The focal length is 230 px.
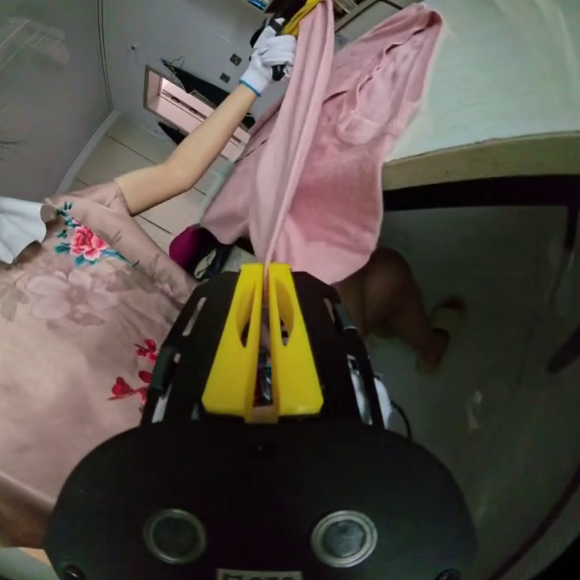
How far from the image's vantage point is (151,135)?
2.691 meters

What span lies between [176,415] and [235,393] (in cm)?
1.8

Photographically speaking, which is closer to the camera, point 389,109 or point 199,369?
point 199,369

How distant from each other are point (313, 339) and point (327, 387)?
0.060 ft

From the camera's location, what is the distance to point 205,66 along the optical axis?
149.2 centimetres

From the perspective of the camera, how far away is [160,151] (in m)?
2.824

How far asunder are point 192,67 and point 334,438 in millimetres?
2854

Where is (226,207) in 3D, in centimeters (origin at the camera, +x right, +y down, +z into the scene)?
(-14.7, -19.2, 50.8)

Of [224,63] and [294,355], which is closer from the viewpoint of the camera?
[294,355]

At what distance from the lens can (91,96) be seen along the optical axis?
1625mm

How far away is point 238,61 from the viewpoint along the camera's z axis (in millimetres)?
1394

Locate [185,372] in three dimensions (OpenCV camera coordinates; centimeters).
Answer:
(-3.2, 2.6, 6.6)

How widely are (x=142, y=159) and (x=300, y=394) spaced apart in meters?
3.990

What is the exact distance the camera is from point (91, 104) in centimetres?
173.0

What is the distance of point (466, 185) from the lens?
0.132 metres

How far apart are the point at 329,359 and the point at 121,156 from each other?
4.060 metres

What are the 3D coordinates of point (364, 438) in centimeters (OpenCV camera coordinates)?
(1.9, 3.7, 5.0)

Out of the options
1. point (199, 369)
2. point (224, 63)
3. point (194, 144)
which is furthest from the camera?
point (224, 63)

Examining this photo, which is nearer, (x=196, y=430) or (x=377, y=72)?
(x=196, y=430)

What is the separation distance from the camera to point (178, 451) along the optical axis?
4.3cm

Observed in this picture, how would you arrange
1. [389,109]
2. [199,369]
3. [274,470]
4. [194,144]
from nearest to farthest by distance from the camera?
[274,470] → [199,369] → [389,109] → [194,144]

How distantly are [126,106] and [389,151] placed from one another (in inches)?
161.30

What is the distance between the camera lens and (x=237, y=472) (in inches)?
1.66
